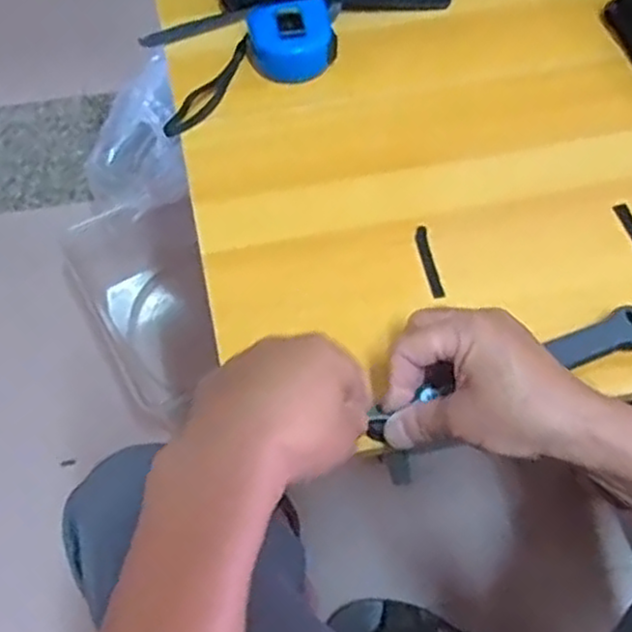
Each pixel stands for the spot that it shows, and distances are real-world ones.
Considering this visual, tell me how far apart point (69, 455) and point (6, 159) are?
549 millimetres

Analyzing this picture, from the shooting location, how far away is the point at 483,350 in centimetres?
40.2

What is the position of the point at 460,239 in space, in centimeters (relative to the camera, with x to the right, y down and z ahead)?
(10.4, -5.6, 53.8)

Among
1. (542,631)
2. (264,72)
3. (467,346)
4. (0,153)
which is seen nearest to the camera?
(467,346)

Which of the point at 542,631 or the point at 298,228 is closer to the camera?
the point at 298,228

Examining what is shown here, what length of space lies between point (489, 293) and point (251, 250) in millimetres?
171

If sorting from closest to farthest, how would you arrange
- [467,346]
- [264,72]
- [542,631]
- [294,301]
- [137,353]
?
[467,346] < [294,301] < [264,72] < [542,631] < [137,353]

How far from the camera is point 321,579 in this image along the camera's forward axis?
0.887 metres

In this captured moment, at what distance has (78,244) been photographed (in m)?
1.097

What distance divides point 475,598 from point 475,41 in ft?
2.117

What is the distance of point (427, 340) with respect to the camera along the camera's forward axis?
427 millimetres

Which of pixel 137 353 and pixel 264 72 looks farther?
pixel 137 353

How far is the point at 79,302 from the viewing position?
3.466ft

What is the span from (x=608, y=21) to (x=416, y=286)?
1.081 feet

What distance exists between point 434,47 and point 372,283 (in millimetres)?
248

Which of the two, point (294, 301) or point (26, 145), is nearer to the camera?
point (294, 301)

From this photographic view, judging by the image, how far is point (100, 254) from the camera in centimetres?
110.6

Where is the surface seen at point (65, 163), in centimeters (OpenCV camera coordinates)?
(-41.8, -25.4, 122.9)

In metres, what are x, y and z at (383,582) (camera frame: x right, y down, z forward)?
(0.082, 0.324, 0.904)

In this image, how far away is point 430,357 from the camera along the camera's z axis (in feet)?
1.409

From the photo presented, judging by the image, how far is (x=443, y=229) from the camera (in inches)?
21.31

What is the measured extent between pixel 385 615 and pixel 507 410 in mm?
543

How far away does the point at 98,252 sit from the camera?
1105 millimetres
